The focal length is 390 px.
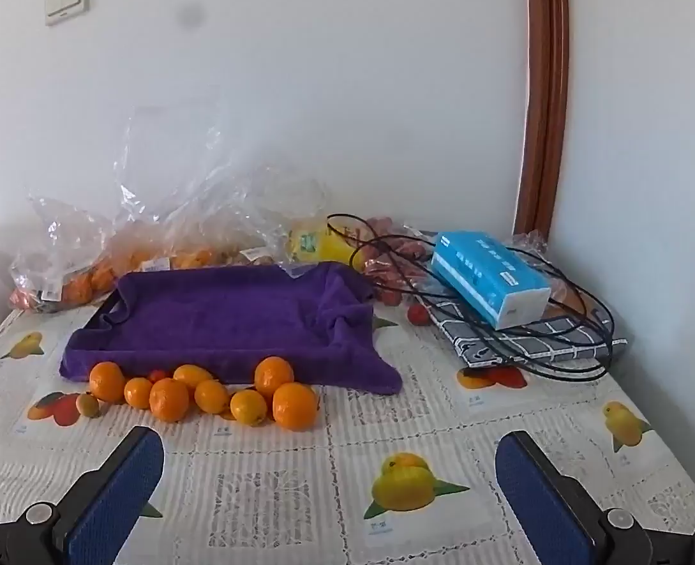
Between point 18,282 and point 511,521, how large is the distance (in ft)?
2.37

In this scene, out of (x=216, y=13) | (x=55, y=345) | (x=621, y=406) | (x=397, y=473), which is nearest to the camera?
(x=397, y=473)

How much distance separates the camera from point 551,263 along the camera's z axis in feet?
2.19

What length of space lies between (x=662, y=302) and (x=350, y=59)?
574 mm

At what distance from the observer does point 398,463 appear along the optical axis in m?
0.30

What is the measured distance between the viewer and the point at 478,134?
637 millimetres

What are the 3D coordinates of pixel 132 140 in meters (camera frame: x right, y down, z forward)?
(-0.276, -0.192, 0.436)

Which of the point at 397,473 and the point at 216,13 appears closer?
the point at 397,473

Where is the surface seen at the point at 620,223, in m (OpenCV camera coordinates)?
(0.403, -0.096, 0.476)

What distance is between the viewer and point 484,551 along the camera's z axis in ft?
0.72

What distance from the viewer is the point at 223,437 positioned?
324 millimetres

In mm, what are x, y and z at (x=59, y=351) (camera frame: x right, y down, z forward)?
(-391, 85, 424)

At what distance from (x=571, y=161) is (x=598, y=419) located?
446mm

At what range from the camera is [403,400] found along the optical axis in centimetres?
36.9

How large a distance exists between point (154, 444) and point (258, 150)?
0.58 meters

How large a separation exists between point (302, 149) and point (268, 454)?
479mm

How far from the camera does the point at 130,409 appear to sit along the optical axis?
348 millimetres

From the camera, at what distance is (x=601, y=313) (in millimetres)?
490

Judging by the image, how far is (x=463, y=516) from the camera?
0.819 ft

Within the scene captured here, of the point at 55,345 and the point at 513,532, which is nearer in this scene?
the point at 513,532

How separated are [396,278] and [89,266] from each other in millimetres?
421

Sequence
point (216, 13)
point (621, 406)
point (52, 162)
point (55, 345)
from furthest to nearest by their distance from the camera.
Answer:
point (52, 162) > point (216, 13) > point (55, 345) > point (621, 406)
